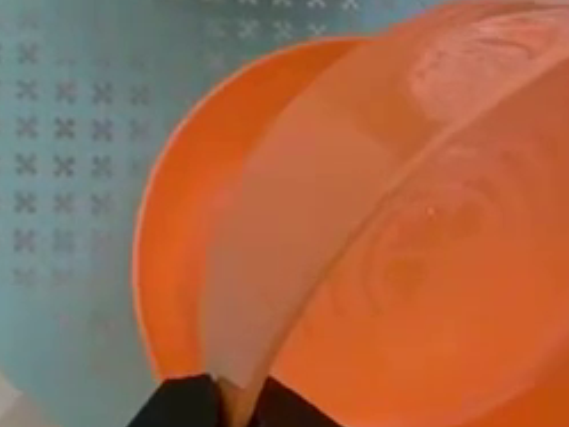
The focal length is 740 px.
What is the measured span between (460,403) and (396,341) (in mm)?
22

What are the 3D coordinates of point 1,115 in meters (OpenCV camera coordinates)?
(-0.082, -0.029, 0.206)

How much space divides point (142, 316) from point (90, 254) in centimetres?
2.6

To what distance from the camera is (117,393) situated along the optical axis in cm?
20.3

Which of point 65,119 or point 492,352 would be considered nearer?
point 492,352

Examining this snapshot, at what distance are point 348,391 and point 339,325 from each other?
0.60 inches

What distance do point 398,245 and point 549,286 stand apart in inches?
1.48

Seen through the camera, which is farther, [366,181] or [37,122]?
[37,122]

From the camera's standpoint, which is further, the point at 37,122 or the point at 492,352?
the point at 37,122

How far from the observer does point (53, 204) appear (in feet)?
0.676

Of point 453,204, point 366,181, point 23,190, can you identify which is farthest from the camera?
point 23,190

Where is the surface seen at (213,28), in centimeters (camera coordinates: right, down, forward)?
(-2.3, -5.7, 23.0)

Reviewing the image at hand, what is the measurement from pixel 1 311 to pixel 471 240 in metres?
0.125

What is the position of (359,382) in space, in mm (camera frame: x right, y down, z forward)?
(14, 33, 150)

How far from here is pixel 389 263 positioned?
0.144 metres

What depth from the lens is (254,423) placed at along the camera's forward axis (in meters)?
0.085

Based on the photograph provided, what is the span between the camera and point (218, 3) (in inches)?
9.15

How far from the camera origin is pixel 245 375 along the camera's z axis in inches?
3.48

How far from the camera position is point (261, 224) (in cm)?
10.5

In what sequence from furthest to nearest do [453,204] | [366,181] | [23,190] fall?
[23,190], [453,204], [366,181]

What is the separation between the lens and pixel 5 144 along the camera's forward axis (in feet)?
0.672

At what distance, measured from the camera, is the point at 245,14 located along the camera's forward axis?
23.5 cm

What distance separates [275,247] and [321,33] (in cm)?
15.7
